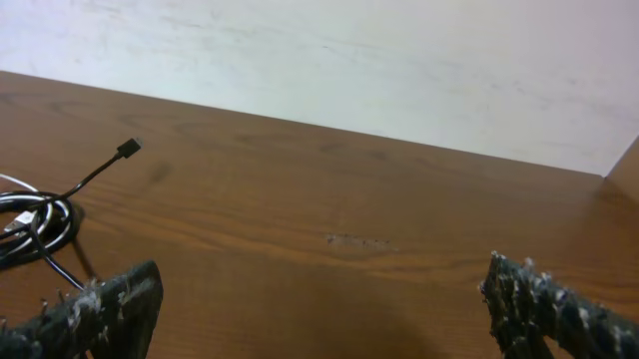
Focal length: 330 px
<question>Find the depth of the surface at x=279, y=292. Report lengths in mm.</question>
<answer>283</answer>
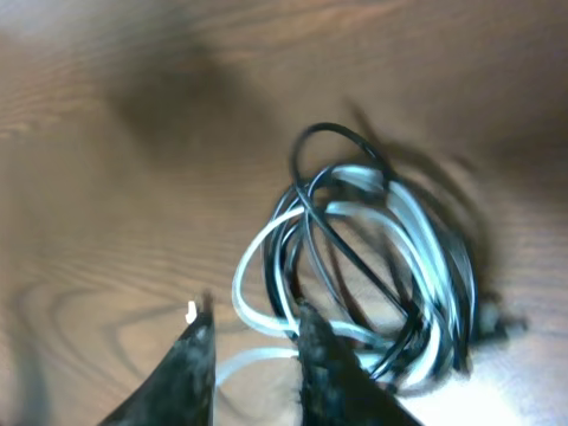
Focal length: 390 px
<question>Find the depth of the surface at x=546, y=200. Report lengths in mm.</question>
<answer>172</answer>
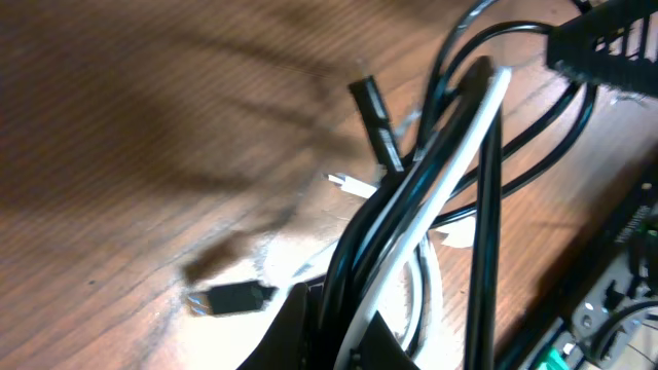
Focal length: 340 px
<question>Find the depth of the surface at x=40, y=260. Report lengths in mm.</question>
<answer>154</answer>
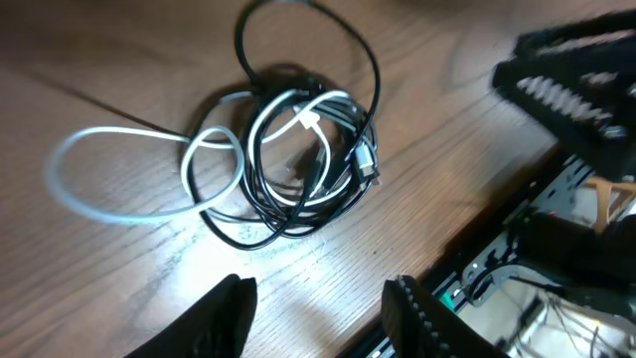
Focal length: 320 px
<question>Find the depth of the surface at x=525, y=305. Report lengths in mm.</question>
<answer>2120</answer>
